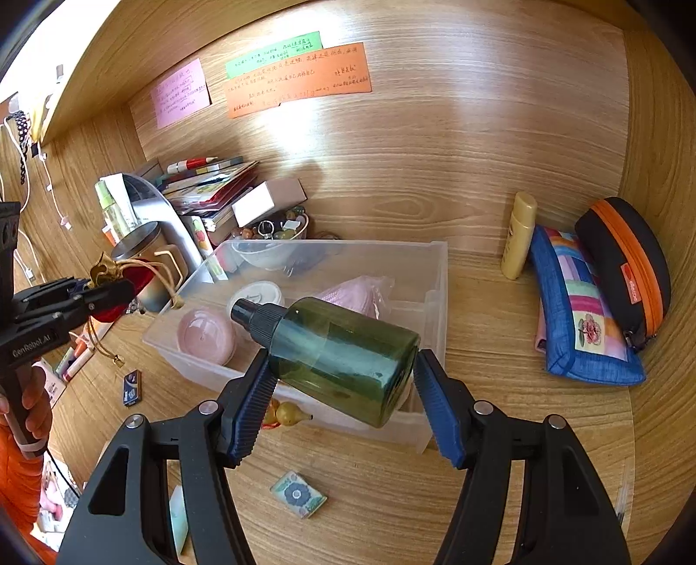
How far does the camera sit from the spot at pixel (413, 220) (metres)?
0.337 meters

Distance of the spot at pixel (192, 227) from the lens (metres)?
0.327 meters

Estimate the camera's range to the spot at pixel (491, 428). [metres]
0.063 meters

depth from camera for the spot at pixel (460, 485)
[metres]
0.145 meters

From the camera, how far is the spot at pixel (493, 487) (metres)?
0.044 meters

